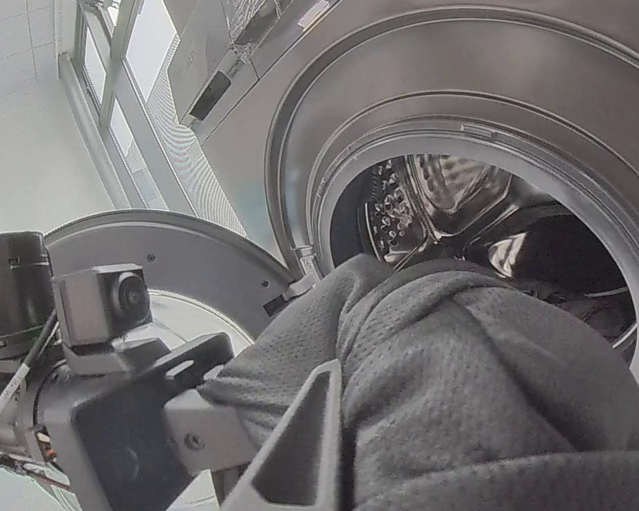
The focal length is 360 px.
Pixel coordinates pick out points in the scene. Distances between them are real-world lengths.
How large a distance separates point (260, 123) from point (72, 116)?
12.692 feet

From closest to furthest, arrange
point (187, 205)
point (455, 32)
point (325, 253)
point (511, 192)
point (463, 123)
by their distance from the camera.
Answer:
point (455, 32)
point (463, 123)
point (325, 253)
point (511, 192)
point (187, 205)

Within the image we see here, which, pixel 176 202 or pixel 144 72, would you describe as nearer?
pixel 144 72

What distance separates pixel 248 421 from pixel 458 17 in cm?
20.4

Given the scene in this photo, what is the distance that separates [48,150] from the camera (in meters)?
2.938

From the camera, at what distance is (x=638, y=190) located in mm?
140

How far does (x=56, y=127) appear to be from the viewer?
2.977m

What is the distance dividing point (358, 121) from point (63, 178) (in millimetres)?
3783

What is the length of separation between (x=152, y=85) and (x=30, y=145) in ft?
6.030

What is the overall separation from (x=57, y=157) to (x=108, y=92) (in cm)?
98.3

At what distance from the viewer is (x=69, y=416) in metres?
0.094

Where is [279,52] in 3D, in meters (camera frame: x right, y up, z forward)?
(-0.034, 0.158, 0.251)

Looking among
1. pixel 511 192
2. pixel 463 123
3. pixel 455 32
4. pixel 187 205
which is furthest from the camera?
pixel 187 205

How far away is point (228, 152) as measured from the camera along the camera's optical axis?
0.404 meters

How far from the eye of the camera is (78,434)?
0.305 ft

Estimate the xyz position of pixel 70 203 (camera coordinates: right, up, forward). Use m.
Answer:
(-2.396, 0.396, 3.059)

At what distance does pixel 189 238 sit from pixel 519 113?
337mm

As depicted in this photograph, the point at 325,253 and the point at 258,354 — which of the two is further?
the point at 325,253

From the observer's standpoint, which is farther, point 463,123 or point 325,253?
point 325,253

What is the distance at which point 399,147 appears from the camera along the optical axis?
23.1 cm

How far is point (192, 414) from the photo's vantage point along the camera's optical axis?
11.7 cm

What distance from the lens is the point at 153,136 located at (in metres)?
2.371

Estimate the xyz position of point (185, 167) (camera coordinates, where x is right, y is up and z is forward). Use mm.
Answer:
(-940, 582, 2369)
